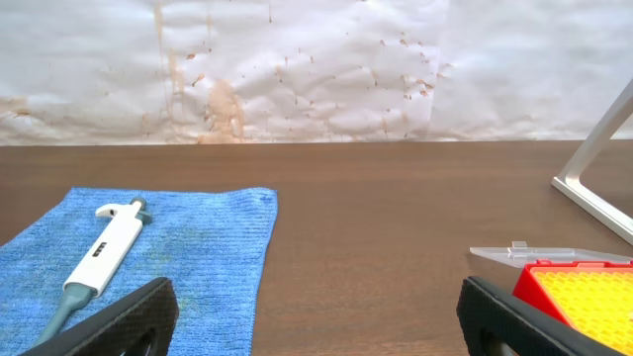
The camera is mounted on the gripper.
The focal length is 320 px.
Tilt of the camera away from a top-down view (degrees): 60 degrees
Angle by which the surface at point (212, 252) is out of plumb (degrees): 89 degrees
